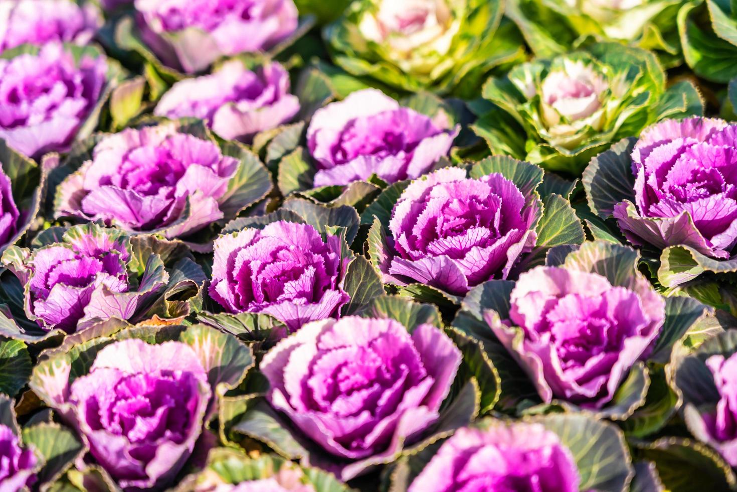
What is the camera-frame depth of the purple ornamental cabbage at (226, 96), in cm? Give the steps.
Edge pixels: (156, 115), (280, 64)
Physical size across the view ≈ 12.6 cm
Size in the image = √((280 - 156)² + (115 - 64)²) = 134 px
Focal length ≈ 1740 px
Depth = focal length × physical size / size in the image = 1740 × 12.6 / 134 = 163.6 cm
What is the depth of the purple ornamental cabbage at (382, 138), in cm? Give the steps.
Edge pixels: (306, 138), (459, 129)
Physical size across the view ≈ 13.6 cm
Size in the image = √((459 - 306)² + (138 - 129)²) = 153 px
Depth = focal length × physical size / size in the image = 1740 × 13.6 / 153 = 154.7 cm
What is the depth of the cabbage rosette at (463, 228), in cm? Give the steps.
Edge pixels: (375, 270), (562, 197)
Physical size across the view ≈ 16.1 cm
Size in the image = √((562 - 375)² + (270 - 197)²) = 201 px
Depth = focal length × physical size / size in the image = 1740 × 16.1 / 201 = 139.4 cm
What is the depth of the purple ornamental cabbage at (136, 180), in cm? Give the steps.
Edge pixels: (60, 184), (223, 217)
Physical size across the view ≈ 14.3 cm
Size in the image = √((223 - 60)² + (217 - 184)²) = 166 px
Depth = focal length × physical size / size in the image = 1740 × 14.3 / 166 = 149.9 cm
